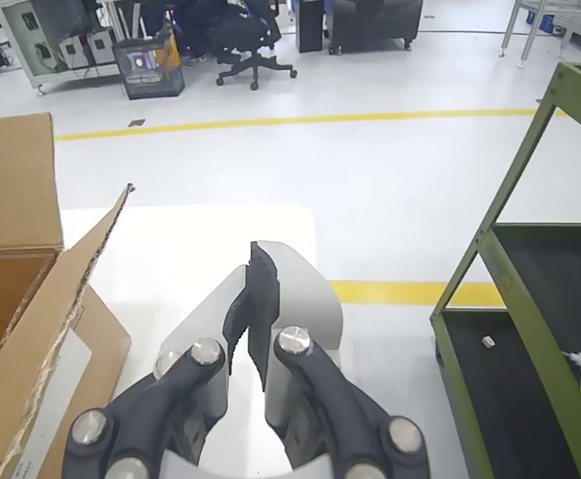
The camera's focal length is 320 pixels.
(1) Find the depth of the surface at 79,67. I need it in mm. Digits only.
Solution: 2884
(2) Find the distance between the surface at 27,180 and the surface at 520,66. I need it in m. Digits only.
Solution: 3.601
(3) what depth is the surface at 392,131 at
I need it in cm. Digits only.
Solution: 208.0
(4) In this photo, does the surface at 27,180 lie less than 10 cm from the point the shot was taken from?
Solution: No.
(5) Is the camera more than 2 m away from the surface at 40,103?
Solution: Yes.
